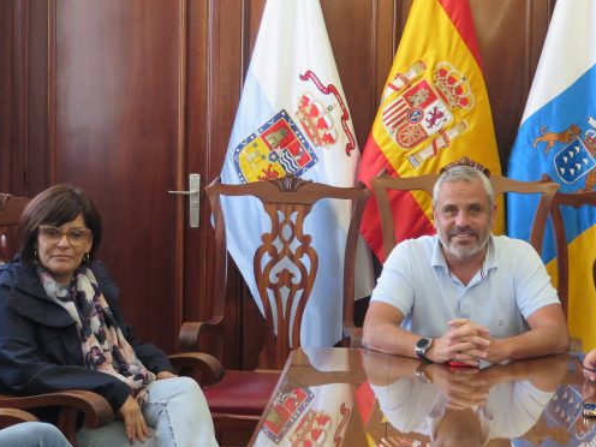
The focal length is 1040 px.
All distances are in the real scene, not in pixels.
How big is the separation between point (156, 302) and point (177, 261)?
190 mm

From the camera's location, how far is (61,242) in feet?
8.62

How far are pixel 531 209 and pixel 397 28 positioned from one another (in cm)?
88

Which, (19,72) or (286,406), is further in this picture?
(19,72)

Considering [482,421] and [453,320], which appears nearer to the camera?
[482,421]

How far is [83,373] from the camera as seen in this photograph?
2489 mm

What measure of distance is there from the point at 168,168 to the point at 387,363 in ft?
6.13

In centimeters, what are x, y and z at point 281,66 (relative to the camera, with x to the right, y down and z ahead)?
(-6, -58, 384)

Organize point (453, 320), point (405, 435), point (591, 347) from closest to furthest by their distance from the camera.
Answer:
point (405, 435)
point (453, 320)
point (591, 347)

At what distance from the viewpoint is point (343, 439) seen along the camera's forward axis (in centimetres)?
182

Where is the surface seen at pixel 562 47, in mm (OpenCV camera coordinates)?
(954, -634, 3712)

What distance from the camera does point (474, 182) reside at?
2730 mm

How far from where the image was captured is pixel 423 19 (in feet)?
12.4

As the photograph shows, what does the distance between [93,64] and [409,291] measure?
1874mm

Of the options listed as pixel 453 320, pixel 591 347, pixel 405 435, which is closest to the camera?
pixel 405 435

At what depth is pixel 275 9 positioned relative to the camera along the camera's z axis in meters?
3.84

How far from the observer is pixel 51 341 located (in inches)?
101

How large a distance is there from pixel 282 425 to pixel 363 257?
196 cm

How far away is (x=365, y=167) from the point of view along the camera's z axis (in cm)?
378

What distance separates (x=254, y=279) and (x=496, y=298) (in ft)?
4.14

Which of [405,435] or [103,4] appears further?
[103,4]

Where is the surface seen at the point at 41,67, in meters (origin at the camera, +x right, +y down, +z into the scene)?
(-0.99, -0.60, 4.07)

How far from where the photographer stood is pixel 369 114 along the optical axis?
4.00 meters
